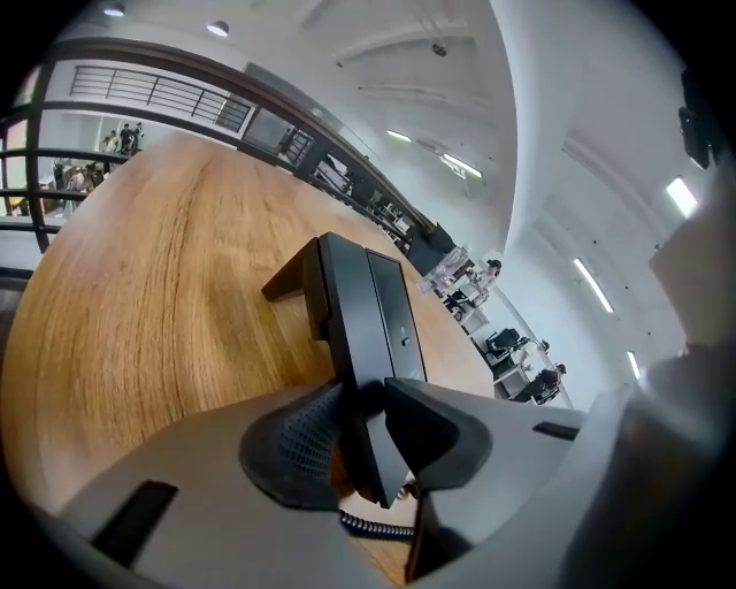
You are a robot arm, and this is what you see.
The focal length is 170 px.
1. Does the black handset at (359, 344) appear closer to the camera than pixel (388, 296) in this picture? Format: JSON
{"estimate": true}
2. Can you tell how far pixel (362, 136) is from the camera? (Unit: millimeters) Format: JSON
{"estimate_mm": 4574}
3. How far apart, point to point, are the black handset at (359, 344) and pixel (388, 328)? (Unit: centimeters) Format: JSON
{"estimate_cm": 3.1}
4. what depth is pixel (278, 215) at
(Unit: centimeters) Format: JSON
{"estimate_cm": 28.0}
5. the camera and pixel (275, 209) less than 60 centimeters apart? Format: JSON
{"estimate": true}
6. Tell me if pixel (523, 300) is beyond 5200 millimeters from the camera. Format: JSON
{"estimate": false}
